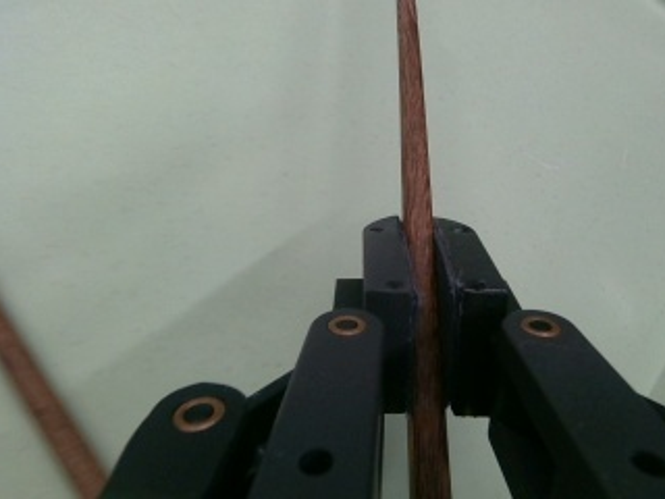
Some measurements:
does the surface at [424, 273] sit further than 5 centimetres away from the lens
Answer:
Yes.
The surface at [63, 175] or the surface at [389, 263]: which one is farther away from the camera?
Answer:
surface at [63, 175]
Give me the depth of the tray at [190, 156]. In centimetres, please. Just the number.
Answer:
14.2
